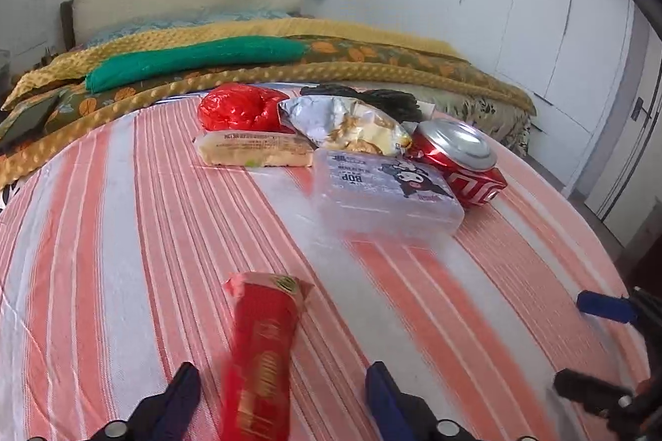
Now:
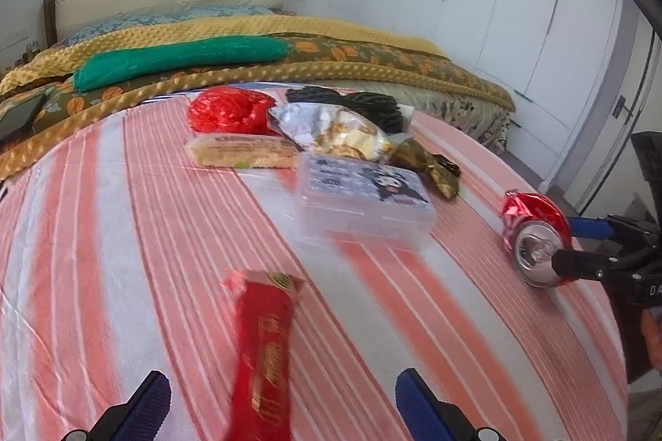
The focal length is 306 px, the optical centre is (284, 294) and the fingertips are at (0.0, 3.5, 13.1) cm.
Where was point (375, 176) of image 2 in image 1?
[397, 172]
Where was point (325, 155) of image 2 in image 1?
[340, 150]
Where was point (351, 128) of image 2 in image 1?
[366, 122]
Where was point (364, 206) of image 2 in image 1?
[386, 203]
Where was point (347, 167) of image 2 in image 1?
[366, 163]
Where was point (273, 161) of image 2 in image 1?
[286, 159]
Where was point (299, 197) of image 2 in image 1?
[314, 196]
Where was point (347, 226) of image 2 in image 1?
[365, 225]
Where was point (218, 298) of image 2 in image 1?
[218, 303]
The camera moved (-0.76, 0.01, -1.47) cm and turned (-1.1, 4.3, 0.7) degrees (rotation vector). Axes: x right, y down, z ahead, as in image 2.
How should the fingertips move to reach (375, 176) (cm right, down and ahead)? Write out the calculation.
In image 1: (397, 172)
Lens distortion: too large to triangulate
Depth: about 18.8 cm
Right of the camera: about 6.1 cm
Down from the camera: about -7.9 cm
From the fingertips = (right, down, depth) - fingertips = (6.1, -7.9, 18.8) - (0.0, 3.5, 13.1) = (6.1, -11.4, 5.7) cm
If I closed now, would that point be between the fingertips? no
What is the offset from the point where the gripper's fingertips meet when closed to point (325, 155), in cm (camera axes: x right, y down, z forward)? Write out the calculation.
In image 1: (340, 150)
Lens distortion: too large to triangulate
Depth: about 19.6 cm
Right of the camera: about 2.8 cm
Down from the camera: about -9.7 cm
From the fingertips = (right, down, depth) - fingertips = (2.8, -9.7, 19.6) - (0.0, 3.5, 13.1) = (2.8, -13.2, 6.5) cm
If I closed now, would that point be between the fingertips? no
